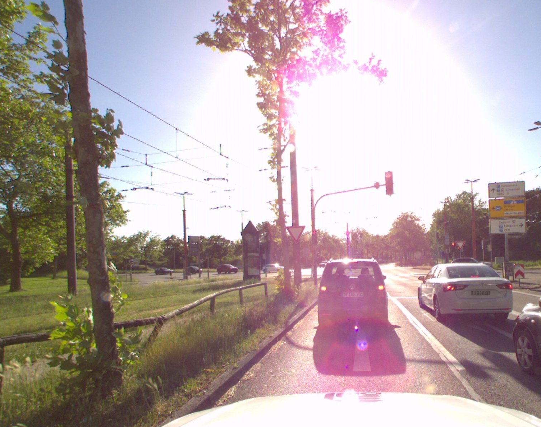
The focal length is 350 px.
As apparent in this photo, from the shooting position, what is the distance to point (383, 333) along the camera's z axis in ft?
22.4

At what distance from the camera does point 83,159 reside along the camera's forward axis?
13.8 ft

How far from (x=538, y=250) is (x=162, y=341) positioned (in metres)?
70.8

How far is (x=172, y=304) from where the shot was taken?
1432cm

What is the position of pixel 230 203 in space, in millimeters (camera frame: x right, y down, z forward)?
(-2319, -558, 23560)

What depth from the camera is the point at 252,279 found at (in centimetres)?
2703

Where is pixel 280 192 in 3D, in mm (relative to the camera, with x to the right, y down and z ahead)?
(453, -711, 12875)

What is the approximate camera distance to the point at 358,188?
17.4 meters

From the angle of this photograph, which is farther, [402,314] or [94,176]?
[402,314]

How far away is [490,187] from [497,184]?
1.50ft

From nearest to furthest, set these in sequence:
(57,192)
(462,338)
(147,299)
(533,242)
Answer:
(462,338), (147,299), (57,192), (533,242)

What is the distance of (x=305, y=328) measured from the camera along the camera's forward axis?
25.9 ft

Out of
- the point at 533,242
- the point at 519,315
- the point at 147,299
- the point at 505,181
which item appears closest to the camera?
the point at 519,315

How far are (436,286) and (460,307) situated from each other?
1.01 metres

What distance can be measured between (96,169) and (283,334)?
4.49 m

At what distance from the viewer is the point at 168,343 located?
203 inches

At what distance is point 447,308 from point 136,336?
6543 millimetres

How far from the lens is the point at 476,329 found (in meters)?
6.53

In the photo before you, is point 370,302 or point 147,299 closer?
point 370,302

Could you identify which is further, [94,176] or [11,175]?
[11,175]

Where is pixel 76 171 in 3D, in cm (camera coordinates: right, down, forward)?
(-190, -38, 418)

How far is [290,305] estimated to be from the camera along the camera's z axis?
1082cm

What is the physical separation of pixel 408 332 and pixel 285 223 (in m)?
6.85
